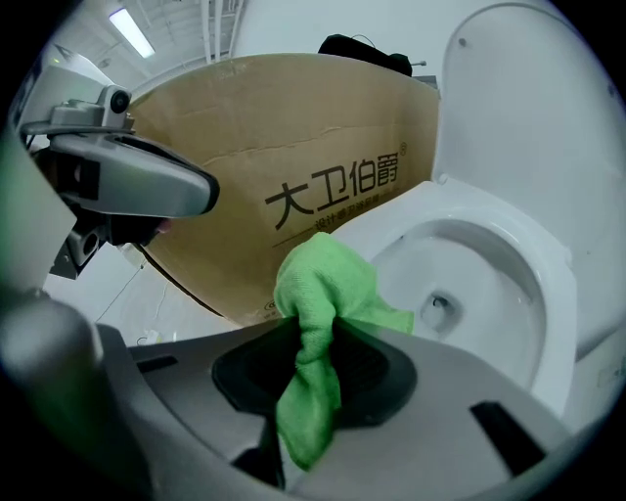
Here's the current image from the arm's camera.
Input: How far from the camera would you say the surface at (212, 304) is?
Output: ~28.2 cm
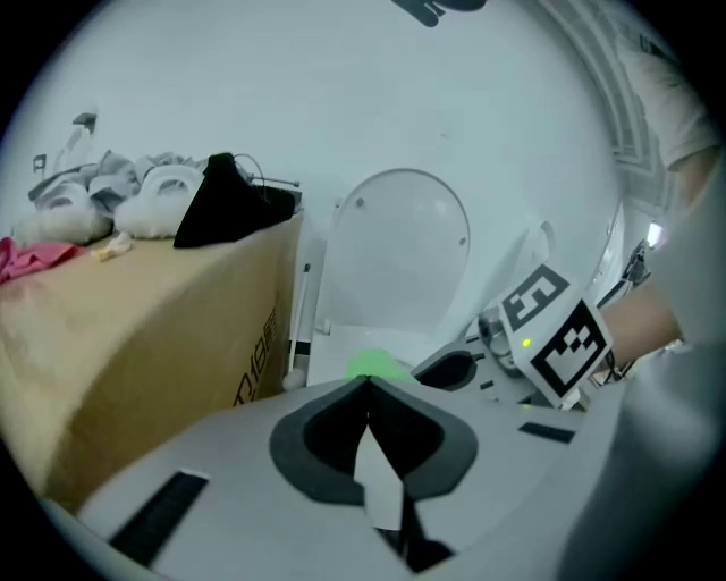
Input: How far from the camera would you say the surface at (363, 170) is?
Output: ~46.7 cm
